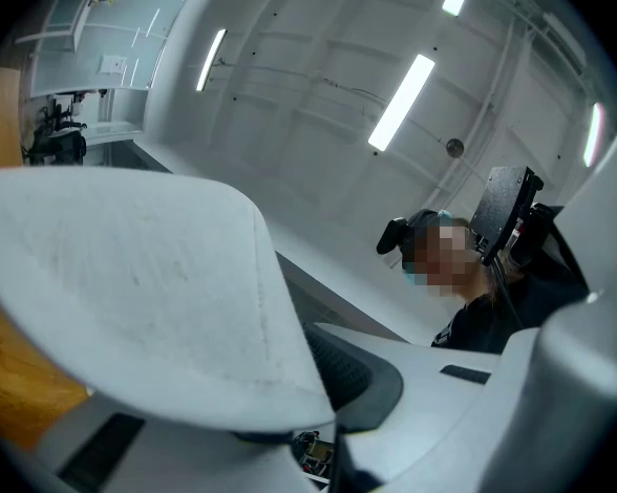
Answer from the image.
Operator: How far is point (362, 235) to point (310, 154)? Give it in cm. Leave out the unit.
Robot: 153.3
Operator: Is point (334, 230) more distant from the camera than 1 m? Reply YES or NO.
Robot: YES
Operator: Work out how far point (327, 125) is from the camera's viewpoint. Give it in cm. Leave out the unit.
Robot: 202.3
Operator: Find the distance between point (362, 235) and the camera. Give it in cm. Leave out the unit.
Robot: 242.9
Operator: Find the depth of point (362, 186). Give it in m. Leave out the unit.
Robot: 2.194
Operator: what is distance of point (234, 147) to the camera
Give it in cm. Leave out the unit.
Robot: 264.3
